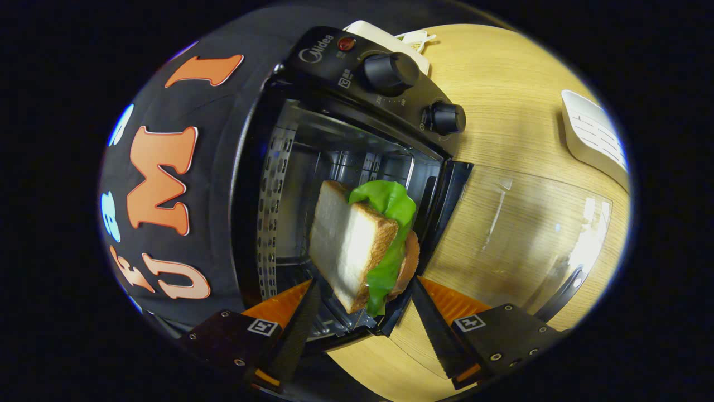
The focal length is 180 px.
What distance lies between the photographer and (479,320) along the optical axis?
5.9 cm

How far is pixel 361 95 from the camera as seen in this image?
75 millimetres

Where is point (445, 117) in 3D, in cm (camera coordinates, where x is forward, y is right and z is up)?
(11.1, 6.2, 7.8)

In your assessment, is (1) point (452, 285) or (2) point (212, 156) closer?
(1) point (452, 285)

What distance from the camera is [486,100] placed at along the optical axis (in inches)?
5.72

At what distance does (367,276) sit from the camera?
0.121 m

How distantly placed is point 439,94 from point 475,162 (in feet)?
0.308

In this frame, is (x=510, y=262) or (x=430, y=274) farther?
(x=430, y=274)

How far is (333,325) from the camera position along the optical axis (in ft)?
0.589

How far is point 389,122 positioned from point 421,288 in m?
0.133

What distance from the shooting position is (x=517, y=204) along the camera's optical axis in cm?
12.8

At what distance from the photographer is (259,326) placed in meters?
0.060

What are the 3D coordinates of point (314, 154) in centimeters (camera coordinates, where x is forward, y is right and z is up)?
(27.0, -7.5, 9.6)

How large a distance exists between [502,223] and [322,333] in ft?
0.784

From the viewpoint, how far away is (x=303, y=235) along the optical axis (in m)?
0.301

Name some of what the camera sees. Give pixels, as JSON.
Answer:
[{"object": "desk", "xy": [502, 90]}, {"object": "sandwich", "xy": [357, 245]}, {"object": "oven", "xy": [346, 167]}]

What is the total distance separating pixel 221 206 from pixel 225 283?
1.140 feet

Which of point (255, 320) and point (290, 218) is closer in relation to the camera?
point (255, 320)
